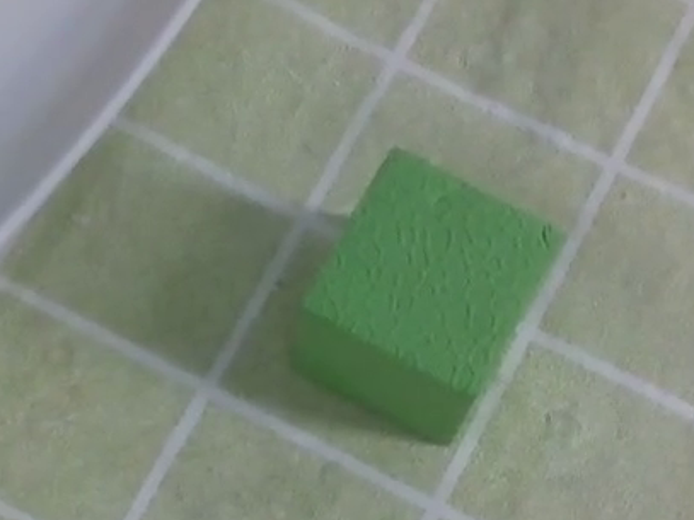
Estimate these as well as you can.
Give the pixel coordinates of a green cube.

[427, 290]

Report the point-to-point distance between the spot at [144, 294] and the spot at [379, 500]. Use cm. Just the number.

6.0

